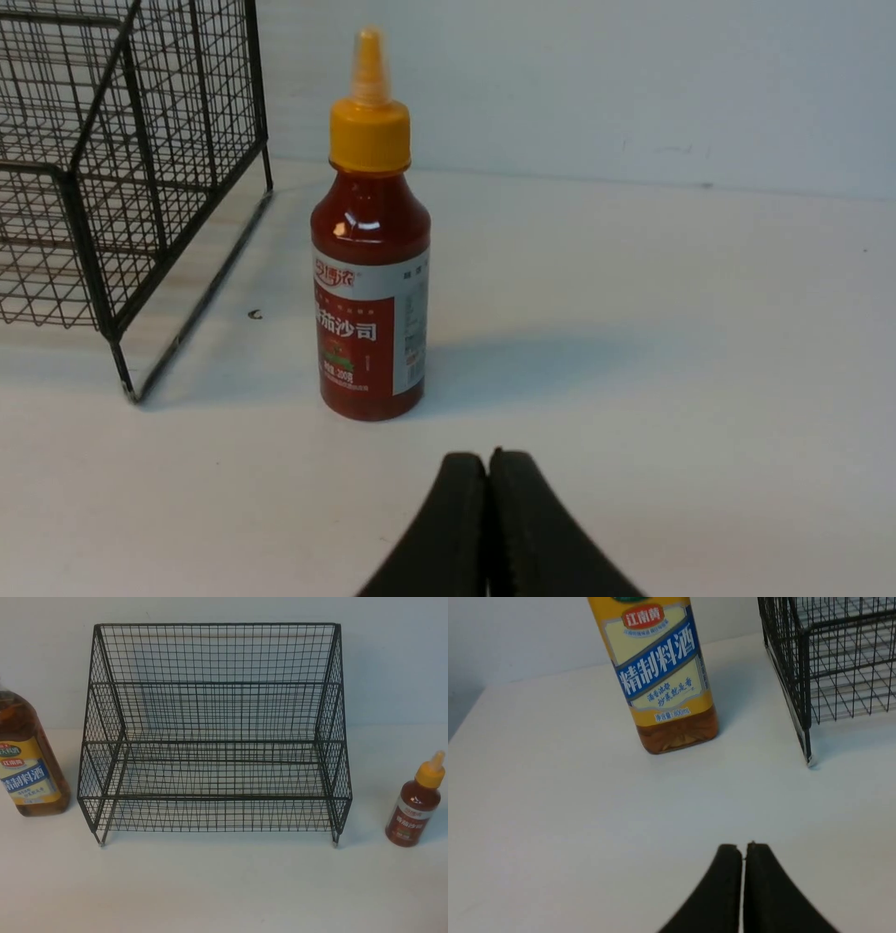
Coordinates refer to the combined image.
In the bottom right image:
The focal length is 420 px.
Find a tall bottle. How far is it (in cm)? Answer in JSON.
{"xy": [662, 671], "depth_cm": 35.3}
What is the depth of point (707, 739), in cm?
40.6
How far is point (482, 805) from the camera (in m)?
0.382
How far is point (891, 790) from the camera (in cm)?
32.9
